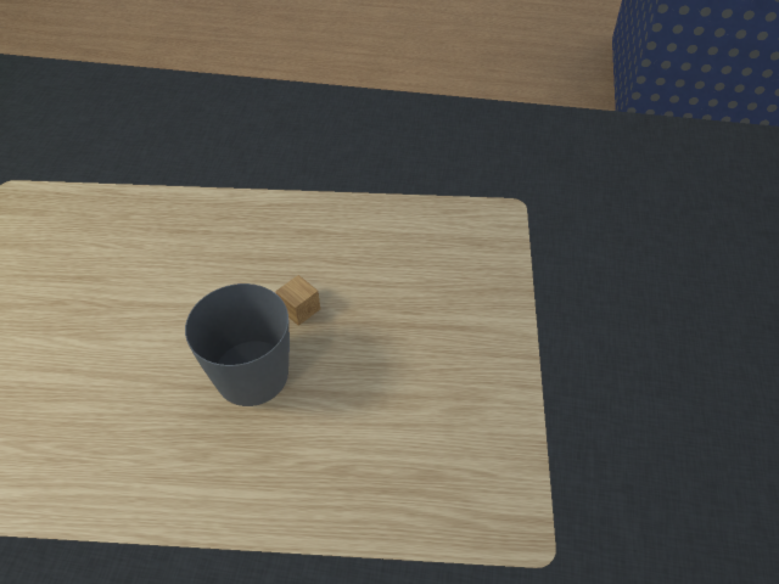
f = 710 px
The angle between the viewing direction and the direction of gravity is 39 degrees.
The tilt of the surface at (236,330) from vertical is 8 degrees.
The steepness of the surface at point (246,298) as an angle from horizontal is 84 degrees.
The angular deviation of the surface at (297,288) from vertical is 90 degrees.
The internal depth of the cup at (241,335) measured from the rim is 78 millimetres.
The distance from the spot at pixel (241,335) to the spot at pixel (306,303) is 71 millimetres.
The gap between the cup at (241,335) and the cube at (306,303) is 32 millimetres.
